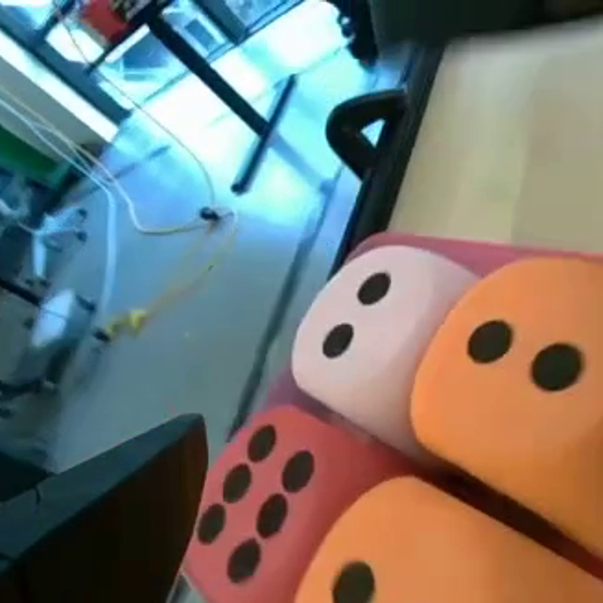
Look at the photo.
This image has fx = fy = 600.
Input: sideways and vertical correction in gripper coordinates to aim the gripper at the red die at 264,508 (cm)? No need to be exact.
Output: Left by 5 cm, down by 8 cm
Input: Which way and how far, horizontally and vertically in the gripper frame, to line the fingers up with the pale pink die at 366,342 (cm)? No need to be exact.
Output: Left by 1 cm, down by 3 cm
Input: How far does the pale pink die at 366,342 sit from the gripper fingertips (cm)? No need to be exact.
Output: 13 cm
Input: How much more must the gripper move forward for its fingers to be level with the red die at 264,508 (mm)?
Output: 97 mm
